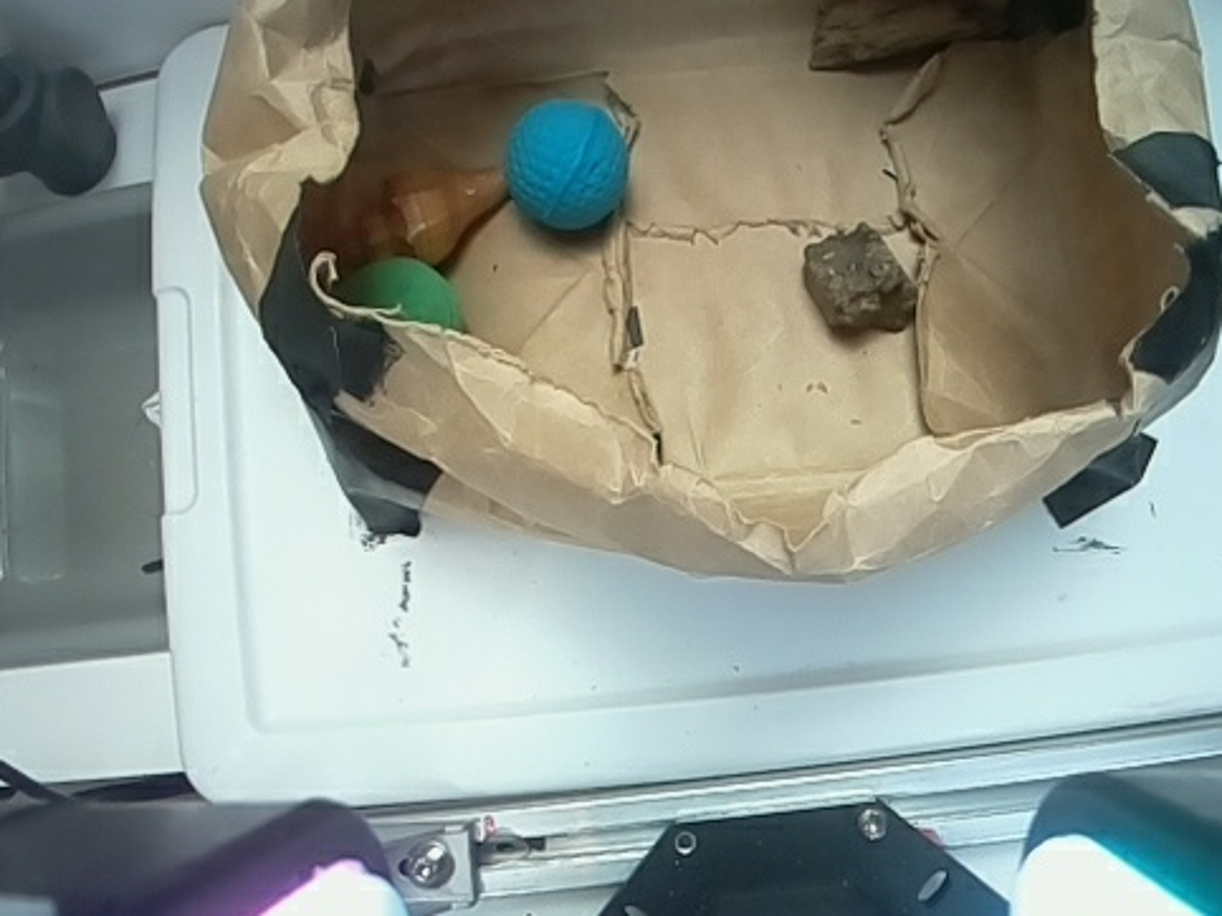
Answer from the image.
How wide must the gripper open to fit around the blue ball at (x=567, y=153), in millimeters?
about 39 millimeters
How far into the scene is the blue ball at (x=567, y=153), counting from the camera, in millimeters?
about 257 millimeters
